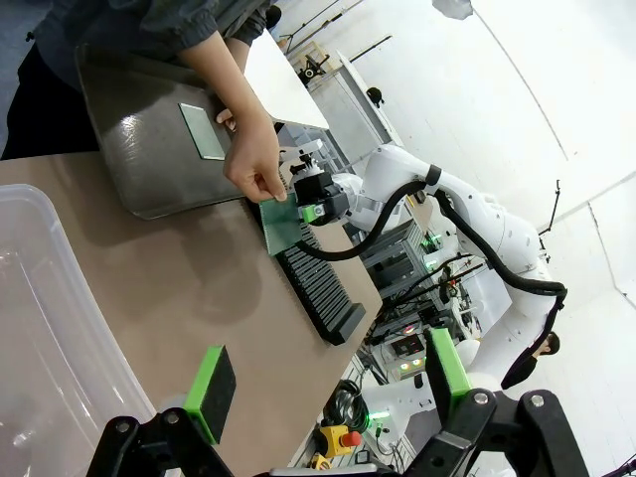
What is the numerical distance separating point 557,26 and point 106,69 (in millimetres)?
4554

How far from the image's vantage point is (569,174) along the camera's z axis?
3.41 meters

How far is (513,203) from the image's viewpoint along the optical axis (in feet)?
12.38

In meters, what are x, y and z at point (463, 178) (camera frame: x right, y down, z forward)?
(1.691, -0.761, 3.919)

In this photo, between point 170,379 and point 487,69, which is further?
point 487,69

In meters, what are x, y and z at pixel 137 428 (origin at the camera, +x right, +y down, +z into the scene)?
(-0.053, 0.054, 0.087)

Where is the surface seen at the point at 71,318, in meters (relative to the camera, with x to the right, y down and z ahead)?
(-0.258, 0.078, 0.309)

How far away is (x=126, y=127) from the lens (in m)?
0.50

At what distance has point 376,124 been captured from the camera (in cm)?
355.3

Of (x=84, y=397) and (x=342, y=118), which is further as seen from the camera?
(x=342, y=118)

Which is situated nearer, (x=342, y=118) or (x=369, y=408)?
(x=369, y=408)

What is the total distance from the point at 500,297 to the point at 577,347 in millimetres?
1906

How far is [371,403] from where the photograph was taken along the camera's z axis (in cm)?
99.4

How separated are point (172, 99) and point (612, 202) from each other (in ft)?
15.20

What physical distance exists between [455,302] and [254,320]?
234.3 centimetres

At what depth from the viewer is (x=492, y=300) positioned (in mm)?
2494

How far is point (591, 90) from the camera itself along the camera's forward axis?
3.02 metres

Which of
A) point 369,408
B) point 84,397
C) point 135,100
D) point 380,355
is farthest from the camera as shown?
point 380,355

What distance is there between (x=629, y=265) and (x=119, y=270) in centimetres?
510.2

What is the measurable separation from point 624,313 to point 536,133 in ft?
7.76

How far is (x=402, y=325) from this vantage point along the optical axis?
2.81m

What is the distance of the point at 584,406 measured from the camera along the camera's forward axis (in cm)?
247.8

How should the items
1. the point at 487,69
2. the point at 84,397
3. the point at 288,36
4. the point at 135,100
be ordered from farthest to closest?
the point at 288,36
the point at 487,69
the point at 135,100
the point at 84,397
